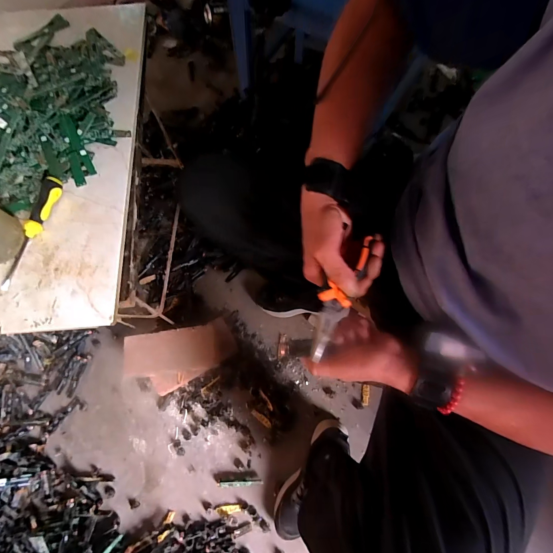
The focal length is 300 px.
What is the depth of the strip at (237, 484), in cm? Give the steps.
Endpoints: (218, 485), (261, 483)
Real size ≈ 10.4 cm
Apparent size = √((261 − 218)² + (485 − 483)²) = 43 px
Depth = focal length × real size ÷ apparent size = 300 × 10.4 ÷ 43 = 72.6 cm
